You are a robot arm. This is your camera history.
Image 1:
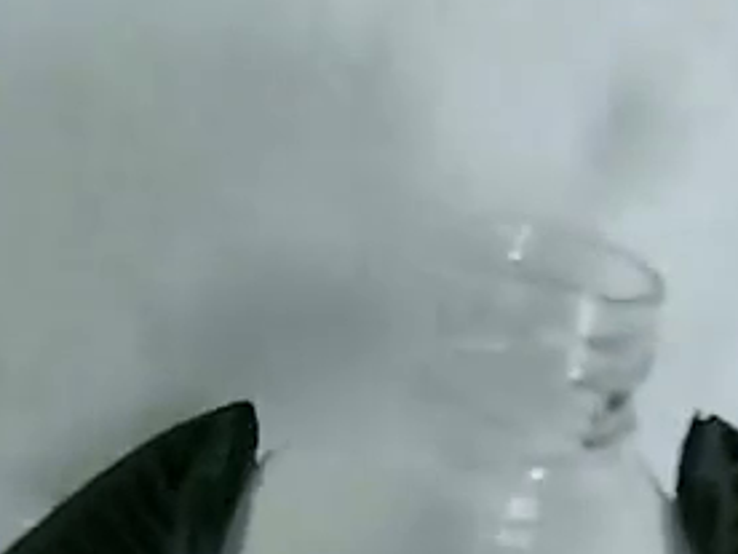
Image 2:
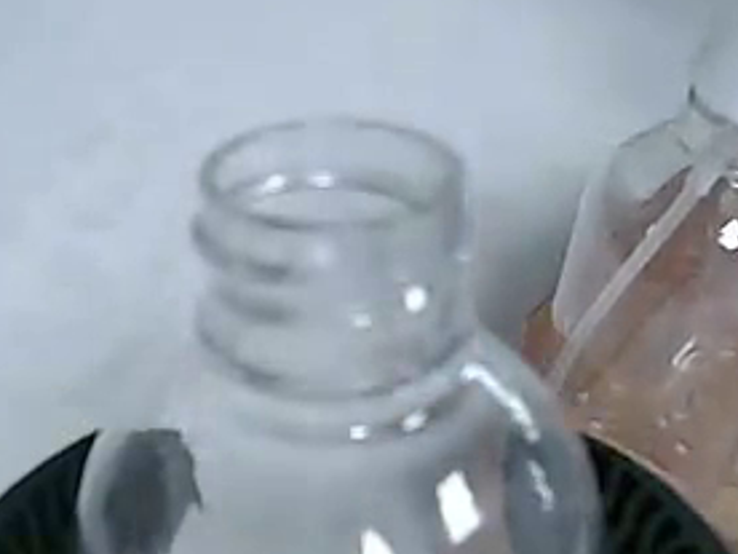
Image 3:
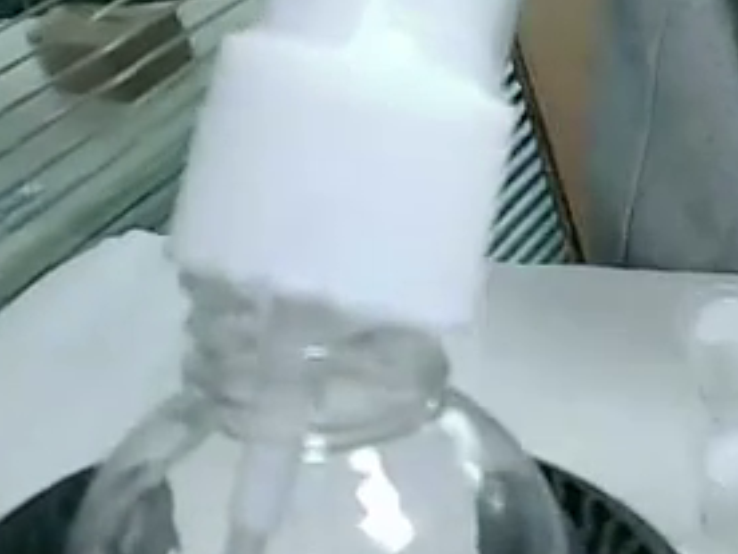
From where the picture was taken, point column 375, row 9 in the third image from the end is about 0.128 m away.
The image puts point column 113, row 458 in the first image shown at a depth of 0.135 m.
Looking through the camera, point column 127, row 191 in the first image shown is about 0.129 m away.
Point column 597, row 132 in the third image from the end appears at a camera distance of 0.133 m.
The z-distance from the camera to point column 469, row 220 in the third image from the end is 0.133 m.
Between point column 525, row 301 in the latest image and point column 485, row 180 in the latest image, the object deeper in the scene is point column 525, row 301 in the latest image.
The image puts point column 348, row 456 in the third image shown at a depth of 0.095 m.
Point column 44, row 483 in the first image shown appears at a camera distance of 0.134 m.
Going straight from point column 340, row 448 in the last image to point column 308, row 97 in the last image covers 0.027 m.
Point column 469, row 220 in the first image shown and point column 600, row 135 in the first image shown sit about 0.017 m from each other.
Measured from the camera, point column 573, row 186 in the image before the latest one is 0.397 m away.
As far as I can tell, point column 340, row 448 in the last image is 0.094 m from the camera.
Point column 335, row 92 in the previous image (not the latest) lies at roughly 0.426 m from the camera.
